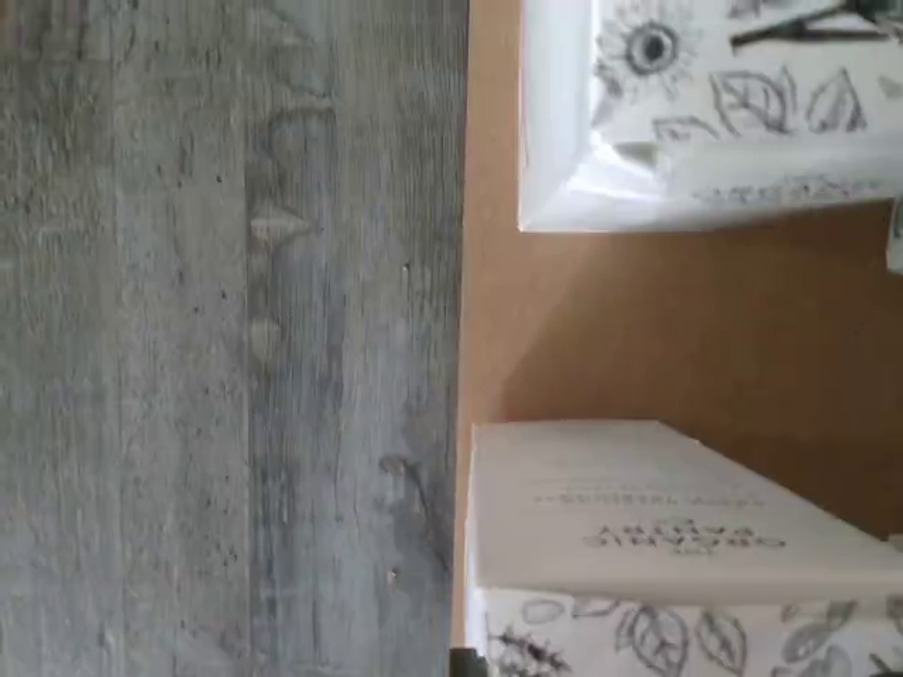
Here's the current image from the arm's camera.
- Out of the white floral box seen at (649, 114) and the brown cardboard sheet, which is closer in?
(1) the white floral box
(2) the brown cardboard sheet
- (1)
